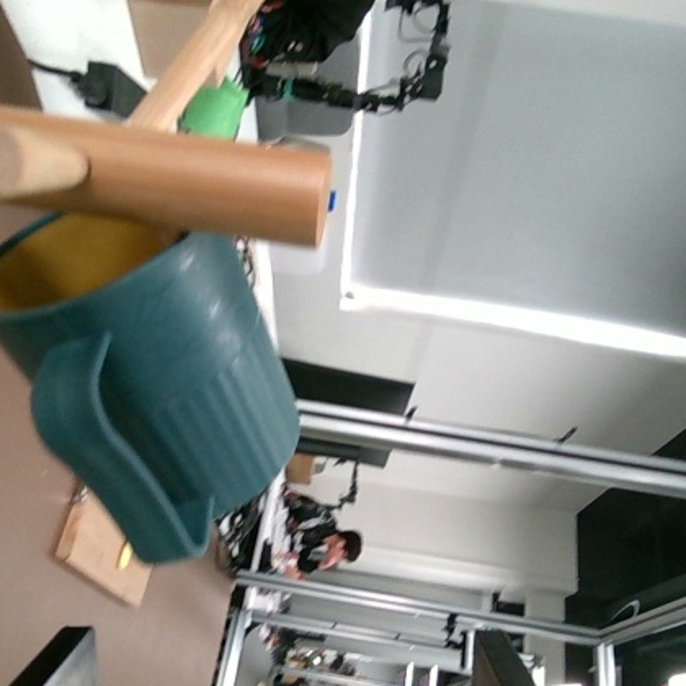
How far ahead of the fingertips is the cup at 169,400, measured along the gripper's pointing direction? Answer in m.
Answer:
0.019 m
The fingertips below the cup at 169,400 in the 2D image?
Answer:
yes
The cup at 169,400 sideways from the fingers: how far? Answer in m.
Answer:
0.034 m to the left
